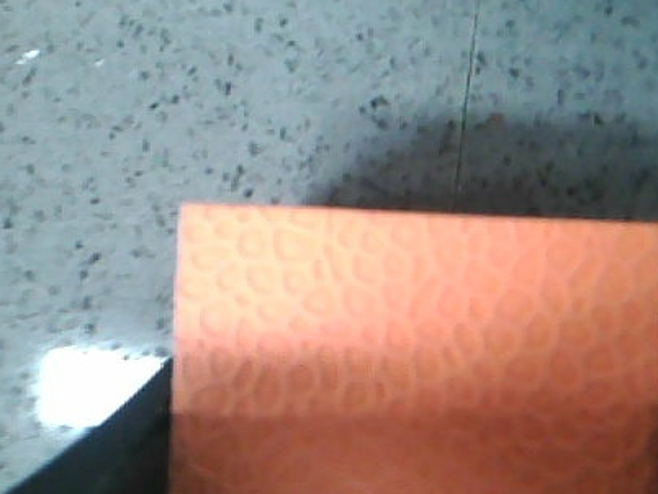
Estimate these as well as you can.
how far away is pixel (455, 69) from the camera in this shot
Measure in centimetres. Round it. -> Around 16 centimetres.
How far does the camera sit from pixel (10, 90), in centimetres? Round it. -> Pixel (10, 90) sits about 18 centimetres away.
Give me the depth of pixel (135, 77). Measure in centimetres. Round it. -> Around 17 centimetres.
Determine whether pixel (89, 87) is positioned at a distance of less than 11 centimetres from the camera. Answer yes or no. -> No
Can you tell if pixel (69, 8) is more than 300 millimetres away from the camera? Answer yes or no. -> No
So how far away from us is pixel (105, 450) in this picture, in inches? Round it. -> 4 inches from the camera.
